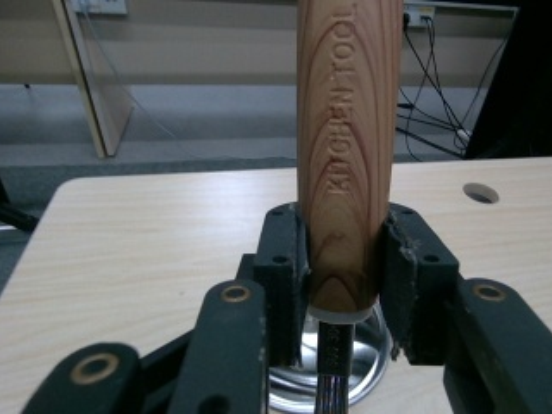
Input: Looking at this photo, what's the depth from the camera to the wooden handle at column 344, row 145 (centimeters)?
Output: 8.7 centimeters.
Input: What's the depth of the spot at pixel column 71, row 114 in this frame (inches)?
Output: 69.1 inches.
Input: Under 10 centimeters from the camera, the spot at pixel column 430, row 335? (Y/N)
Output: Y.
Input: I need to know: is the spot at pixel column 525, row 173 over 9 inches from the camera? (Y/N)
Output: Y.
